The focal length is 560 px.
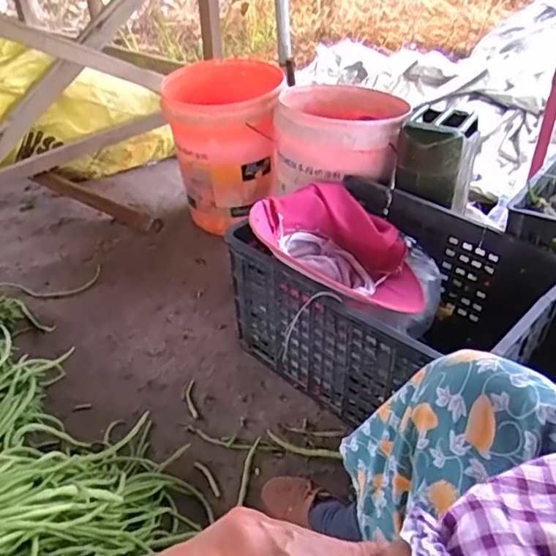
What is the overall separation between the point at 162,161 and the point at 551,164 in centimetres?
116.9

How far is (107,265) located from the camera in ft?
4.436

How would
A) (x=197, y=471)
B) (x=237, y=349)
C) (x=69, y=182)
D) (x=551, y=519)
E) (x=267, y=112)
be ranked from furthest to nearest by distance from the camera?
(x=69, y=182)
(x=267, y=112)
(x=237, y=349)
(x=197, y=471)
(x=551, y=519)

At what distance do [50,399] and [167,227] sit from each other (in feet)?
1.812

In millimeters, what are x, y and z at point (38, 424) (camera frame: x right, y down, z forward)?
(-361, 221, 837)

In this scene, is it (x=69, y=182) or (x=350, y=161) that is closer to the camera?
(x=350, y=161)

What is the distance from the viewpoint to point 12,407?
82.8cm

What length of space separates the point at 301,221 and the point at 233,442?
0.424 metres

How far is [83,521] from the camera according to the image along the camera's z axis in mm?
684

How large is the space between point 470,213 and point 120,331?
108.9cm

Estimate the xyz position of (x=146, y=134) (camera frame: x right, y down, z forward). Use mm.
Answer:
(-409, -448, 1731)

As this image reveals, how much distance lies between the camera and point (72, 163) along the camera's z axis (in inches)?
63.46

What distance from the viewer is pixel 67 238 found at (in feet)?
4.642

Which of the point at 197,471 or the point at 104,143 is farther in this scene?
the point at 104,143

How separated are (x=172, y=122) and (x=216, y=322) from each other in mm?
483

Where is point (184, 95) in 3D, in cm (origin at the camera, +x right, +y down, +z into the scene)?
(-25.5, -49.9, 151.9)

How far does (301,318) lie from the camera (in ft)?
3.033

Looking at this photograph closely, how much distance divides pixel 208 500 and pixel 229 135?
0.805m

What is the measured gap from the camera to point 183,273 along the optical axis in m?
1.348

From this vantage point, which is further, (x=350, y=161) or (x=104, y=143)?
(x=104, y=143)

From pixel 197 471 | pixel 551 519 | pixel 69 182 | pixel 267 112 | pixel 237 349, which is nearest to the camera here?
pixel 551 519

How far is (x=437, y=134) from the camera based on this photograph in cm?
112.3

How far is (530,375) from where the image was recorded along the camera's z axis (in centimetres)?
46.1
